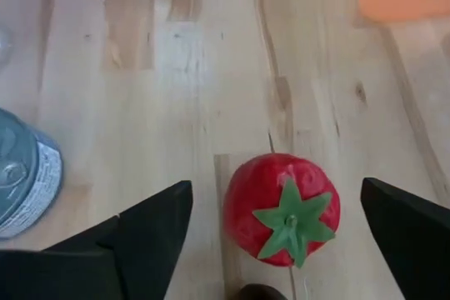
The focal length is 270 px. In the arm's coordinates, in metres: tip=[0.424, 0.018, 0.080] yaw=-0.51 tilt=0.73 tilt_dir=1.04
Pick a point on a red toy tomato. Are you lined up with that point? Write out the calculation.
Red toy tomato: at (282, 218)
Going straight down, the gripper lands at: (278, 204)
Offset right in the picture ≈ 0.002 m
Offset up in the picture ≈ -0.007 m
Picture right, in the arm's axes = (cos(yaw), sin(yaw)) = (cos(-0.51), sin(-0.51)) = (0.873, -0.488)
Picture up, in the arm's axes = (-sin(yaw), cos(yaw)) = (0.488, 0.873)
Move = offset right × picture right + offset up × picture up = 0.002 × (0.873, -0.488) + (-0.007) × (0.488, 0.873) = (-0.002, -0.007) m
New position = tip + move = (0.424, 0.018) + (-0.002, -0.007) = (0.422, 0.011) m
Distance to move = √((-0.002)² + (-0.007)²) = 0.007 m
Lined up (within 0.02 m)? 0.007 < 0.02, so yes
